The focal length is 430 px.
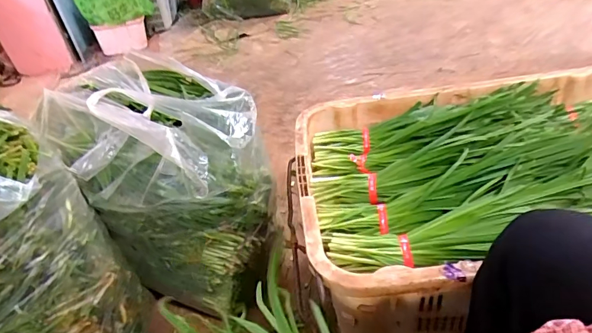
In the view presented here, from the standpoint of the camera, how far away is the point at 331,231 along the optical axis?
67.0 cm

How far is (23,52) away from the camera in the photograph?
6.753ft

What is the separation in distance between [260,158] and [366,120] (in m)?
0.232

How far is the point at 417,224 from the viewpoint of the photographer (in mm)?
633

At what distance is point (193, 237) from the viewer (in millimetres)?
794

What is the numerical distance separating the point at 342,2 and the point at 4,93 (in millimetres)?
1799

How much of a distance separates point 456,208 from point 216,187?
394 mm

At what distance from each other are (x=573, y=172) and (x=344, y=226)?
32.4cm

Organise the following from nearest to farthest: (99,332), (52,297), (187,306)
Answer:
(52,297), (99,332), (187,306)

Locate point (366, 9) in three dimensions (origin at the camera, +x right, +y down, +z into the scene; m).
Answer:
(0.366, -0.821, 2.227)

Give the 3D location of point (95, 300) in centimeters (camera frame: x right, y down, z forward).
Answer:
(-33.2, 22.0, 70.4)

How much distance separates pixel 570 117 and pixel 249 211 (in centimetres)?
56.7

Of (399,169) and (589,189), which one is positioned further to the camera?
(399,169)

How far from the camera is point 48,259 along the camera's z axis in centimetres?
62.7

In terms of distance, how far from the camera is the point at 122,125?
2.523 ft

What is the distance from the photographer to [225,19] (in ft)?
7.567

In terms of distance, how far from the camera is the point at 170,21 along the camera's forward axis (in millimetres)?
2462

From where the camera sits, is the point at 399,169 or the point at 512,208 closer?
the point at 512,208

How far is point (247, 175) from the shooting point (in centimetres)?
77.5

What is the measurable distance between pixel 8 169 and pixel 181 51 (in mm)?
1657

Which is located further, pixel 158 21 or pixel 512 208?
pixel 158 21

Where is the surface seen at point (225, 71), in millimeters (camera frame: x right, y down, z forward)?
(-319, -429, 1938)

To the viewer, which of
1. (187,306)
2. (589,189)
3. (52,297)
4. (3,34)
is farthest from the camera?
(3,34)
